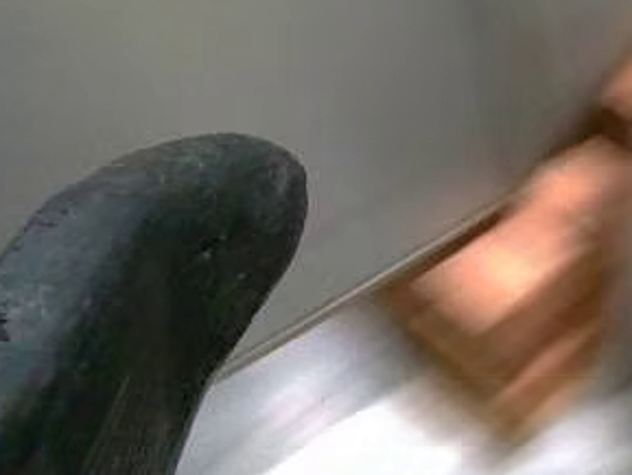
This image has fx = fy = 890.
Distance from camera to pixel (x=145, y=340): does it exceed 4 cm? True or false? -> true
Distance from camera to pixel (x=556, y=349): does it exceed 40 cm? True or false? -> true
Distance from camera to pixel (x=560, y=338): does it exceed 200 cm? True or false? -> false
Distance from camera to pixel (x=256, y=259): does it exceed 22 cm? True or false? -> false
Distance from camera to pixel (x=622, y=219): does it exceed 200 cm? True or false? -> false
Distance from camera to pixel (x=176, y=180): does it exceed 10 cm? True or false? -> false
